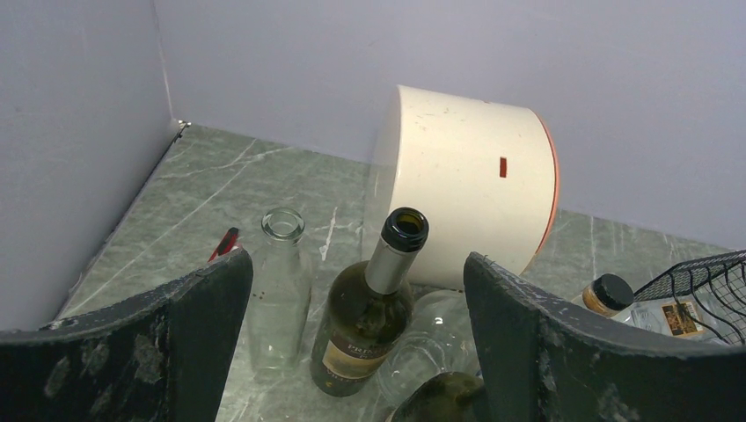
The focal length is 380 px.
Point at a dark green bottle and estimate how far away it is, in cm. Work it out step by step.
Pixel: (366, 316)
Edges: (330, 290), (410, 313)
Apparent size = √((410 − 330)² + (313 − 290)²) = 83 px
Real size ≈ 6.9 cm
Distance = focal length × real size ÷ apparent size = 380 × 6.9 ÷ 83 = 31.6 cm
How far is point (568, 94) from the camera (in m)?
0.575
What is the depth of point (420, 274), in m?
0.435
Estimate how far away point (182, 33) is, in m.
0.564
